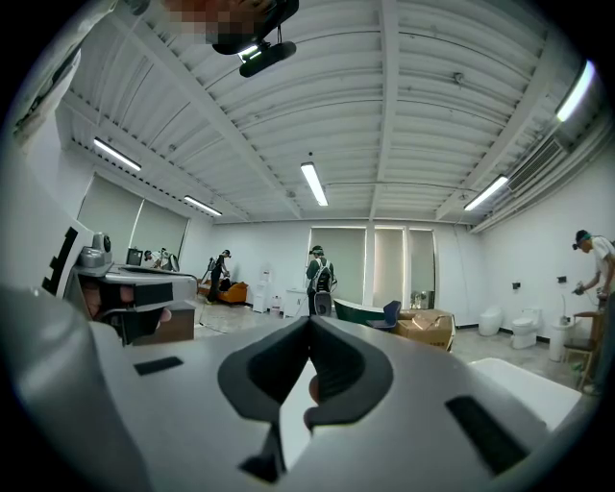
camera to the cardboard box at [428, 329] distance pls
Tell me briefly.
Looks like 1.66 metres.
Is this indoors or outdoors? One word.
Indoors
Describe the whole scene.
A gripper with dark jaws fills the foreground of a wide room with white walls, a white beamed ceiling and strip lights. A few people wearing headgear stand around the room, one of them at the far right near white toilets. There is also a cardboard box, a desk-like surface on the left, and windows with pale blinds.
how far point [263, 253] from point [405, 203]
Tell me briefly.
4.32 metres
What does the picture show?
A fisheye view past a dark-tipped gripper shows a large white room with several people, some furniture and bathroom fixtures.
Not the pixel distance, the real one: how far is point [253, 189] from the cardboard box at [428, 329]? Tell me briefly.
My estimate is 4.44 metres.
